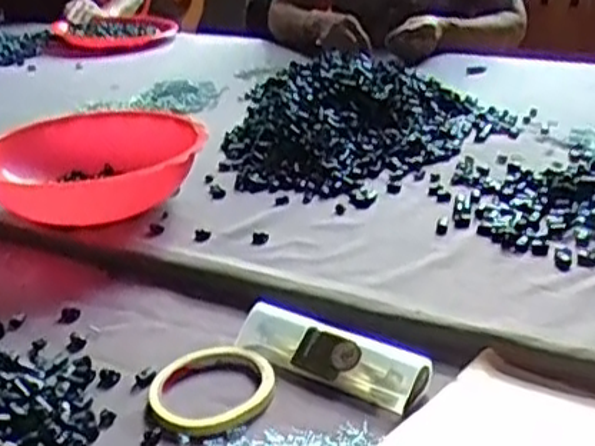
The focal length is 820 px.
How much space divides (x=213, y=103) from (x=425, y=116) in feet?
1.265

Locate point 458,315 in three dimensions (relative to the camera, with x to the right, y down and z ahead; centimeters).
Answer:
(13.0, 7.5, 66.7)

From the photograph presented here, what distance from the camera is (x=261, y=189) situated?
95.7 cm

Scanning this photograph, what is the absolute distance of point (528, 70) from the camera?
1.427 m

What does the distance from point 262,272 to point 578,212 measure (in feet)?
1.075

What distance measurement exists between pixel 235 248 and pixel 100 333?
0.566 ft

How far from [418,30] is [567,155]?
666mm

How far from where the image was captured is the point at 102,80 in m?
1.576

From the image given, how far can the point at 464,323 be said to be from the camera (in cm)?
64.7

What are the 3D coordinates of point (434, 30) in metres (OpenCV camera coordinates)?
(0.258, -0.364, 1.559)

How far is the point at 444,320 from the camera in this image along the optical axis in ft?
2.174

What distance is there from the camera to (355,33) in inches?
58.90

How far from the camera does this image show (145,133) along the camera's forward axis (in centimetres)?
98.4

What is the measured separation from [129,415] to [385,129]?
2.008 feet

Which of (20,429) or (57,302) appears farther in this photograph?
(57,302)

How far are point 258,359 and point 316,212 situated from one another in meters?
0.277

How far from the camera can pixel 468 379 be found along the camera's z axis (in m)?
0.599

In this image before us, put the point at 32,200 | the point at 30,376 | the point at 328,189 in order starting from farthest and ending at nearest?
the point at 328,189 → the point at 32,200 → the point at 30,376

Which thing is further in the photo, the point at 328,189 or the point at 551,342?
the point at 328,189

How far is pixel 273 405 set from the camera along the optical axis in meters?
0.594

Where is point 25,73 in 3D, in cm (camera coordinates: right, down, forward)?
(-55.0, -30.2, 164.9)

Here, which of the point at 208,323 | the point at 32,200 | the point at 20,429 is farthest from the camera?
the point at 32,200
